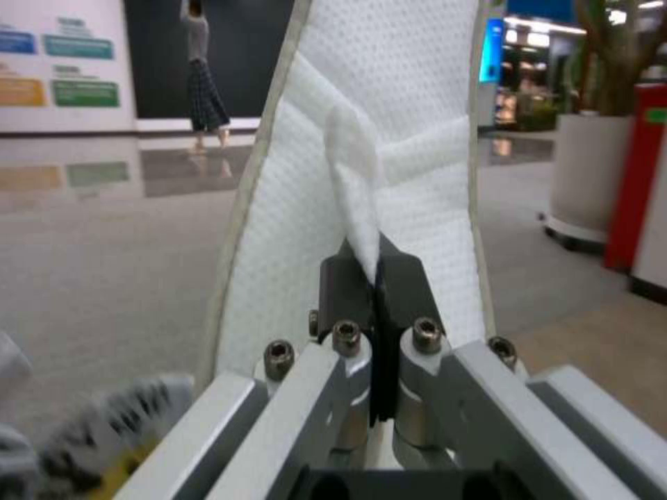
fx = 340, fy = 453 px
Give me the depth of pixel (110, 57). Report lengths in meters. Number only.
4.384
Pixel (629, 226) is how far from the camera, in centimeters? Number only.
130.7
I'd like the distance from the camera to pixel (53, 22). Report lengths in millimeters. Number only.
4142
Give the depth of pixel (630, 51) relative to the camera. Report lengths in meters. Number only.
1.408
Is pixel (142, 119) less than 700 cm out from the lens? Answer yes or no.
Yes
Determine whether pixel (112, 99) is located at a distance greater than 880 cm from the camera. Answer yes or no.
No
